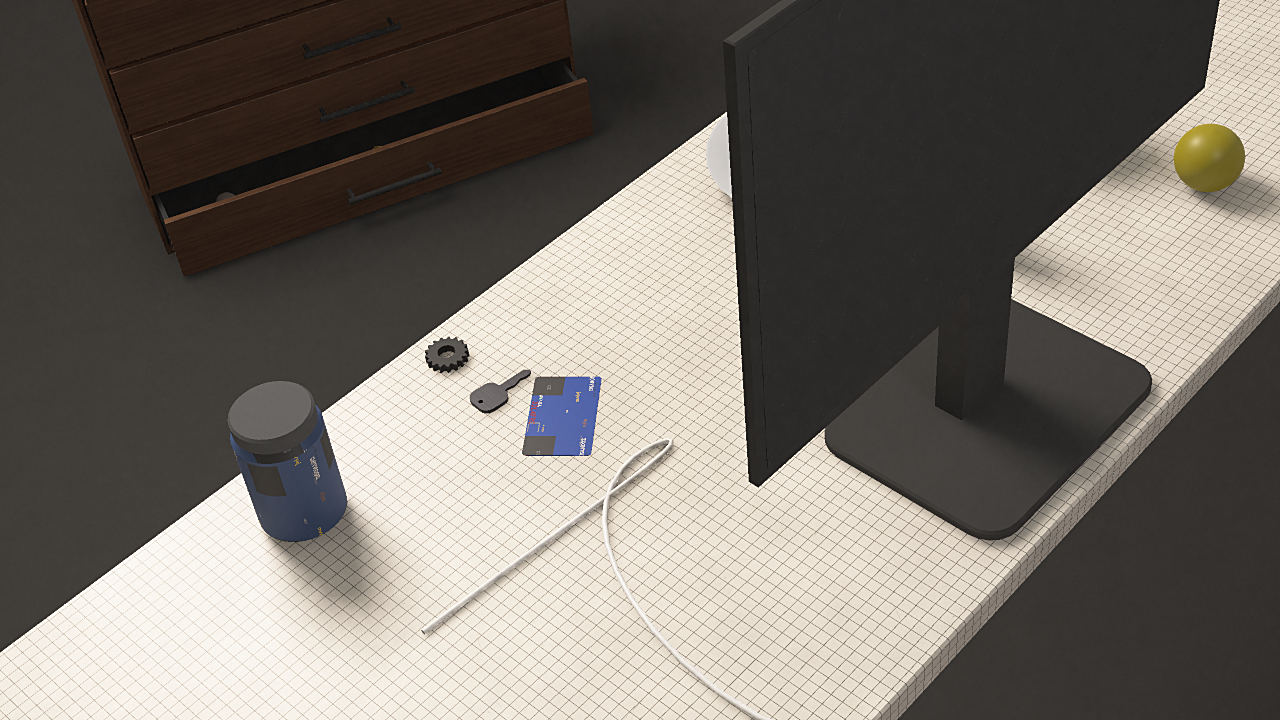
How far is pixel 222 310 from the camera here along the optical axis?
9.368ft

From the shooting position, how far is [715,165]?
154.1 centimetres

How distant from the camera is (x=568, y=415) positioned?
135.7 centimetres

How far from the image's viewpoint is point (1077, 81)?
1169 millimetres

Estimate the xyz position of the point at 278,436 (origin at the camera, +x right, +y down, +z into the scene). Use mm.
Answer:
(-253, 54, 1210)

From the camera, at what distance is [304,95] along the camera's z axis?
2.881 meters

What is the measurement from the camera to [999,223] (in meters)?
1.177

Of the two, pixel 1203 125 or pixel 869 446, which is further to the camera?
pixel 1203 125

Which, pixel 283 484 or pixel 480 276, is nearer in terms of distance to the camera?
pixel 283 484

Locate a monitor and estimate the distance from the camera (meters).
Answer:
(929, 225), 1.101 meters

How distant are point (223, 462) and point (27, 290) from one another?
1.953ft

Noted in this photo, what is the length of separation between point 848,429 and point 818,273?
1.015 feet

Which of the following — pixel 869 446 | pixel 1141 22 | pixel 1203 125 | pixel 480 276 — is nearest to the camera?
pixel 1141 22

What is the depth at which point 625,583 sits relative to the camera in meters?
1.228

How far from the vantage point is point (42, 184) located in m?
3.150

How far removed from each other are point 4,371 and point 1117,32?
2.117 meters

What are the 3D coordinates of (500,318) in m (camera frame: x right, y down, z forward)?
(-0.117, -0.035, 1.446)

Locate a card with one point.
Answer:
(562,416)

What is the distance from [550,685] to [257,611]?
0.748 ft
